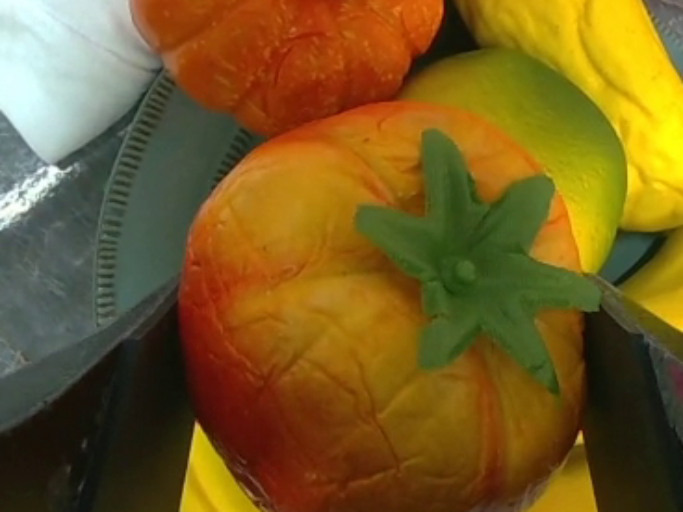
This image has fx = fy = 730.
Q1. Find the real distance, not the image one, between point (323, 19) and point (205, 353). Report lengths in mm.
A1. 85 millimetres

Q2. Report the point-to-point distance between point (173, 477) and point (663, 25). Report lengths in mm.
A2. 236 millimetres

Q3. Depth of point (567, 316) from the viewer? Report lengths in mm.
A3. 118 millimetres

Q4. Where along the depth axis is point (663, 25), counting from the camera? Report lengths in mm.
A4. 260 millimetres

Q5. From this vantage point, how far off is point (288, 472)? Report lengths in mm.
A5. 110 millimetres

